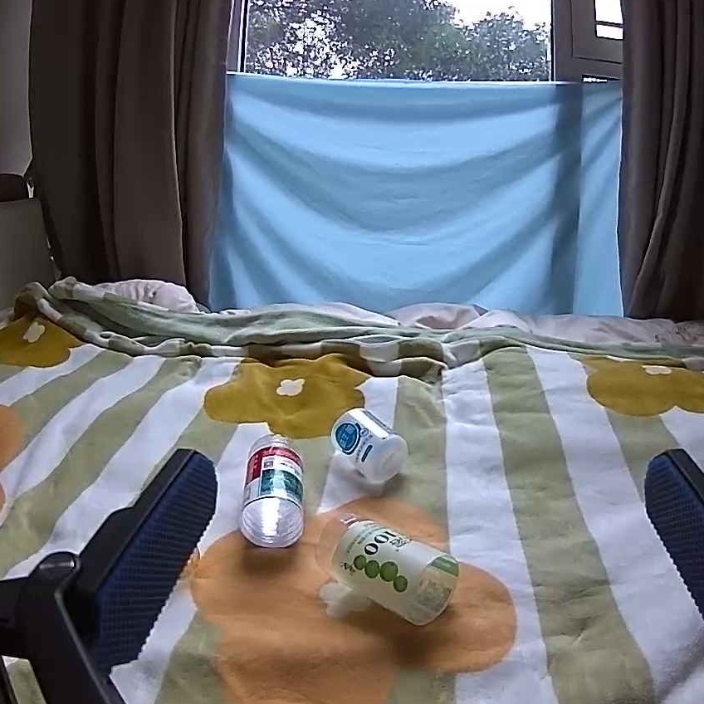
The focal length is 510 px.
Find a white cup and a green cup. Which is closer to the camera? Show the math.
White cup: pixel (369, 447), depth ≈ 53.0 cm
Green cup: pixel (397, 569), depth ≈ 33.1 cm
Compare the depths: 33.1 < 53.0
Answer: green cup
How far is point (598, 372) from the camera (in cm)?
71.4
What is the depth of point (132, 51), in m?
0.895
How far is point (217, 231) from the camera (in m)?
1.237
